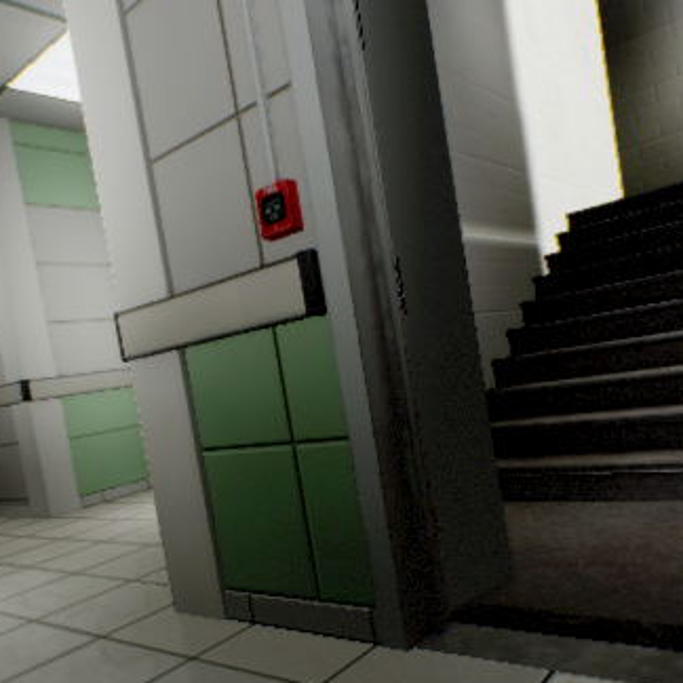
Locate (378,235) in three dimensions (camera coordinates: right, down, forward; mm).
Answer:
(91, -287, 1965)

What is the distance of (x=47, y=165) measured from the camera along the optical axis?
5.80 metres

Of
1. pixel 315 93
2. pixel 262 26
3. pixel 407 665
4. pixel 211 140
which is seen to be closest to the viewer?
pixel 407 665

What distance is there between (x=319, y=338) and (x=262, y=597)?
901 millimetres

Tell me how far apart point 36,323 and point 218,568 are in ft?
12.8

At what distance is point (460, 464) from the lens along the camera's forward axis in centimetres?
218

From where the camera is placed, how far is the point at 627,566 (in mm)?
2288

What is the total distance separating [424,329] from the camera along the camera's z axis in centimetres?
215

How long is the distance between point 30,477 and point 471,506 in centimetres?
437

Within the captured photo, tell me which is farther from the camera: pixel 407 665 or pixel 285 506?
pixel 285 506

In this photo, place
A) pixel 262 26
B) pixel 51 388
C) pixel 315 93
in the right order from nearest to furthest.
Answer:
pixel 315 93
pixel 262 26
pixel 51 388

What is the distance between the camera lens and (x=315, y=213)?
6.30ft

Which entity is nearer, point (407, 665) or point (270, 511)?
point (407, 665)

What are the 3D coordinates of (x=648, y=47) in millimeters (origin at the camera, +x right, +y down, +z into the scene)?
(2899, -2773, 7272)

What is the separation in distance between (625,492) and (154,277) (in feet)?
7.51

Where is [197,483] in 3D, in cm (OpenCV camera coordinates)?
(-51, 51, 229)

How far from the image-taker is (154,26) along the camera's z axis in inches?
89.9

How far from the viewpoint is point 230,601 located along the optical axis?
225 centimetres

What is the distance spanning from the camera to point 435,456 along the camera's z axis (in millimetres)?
2103

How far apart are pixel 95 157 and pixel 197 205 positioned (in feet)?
1.79

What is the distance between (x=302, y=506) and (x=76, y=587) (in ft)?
5.21

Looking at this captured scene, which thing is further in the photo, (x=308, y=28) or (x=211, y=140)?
(x=211, y=140)

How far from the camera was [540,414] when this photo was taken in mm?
3984
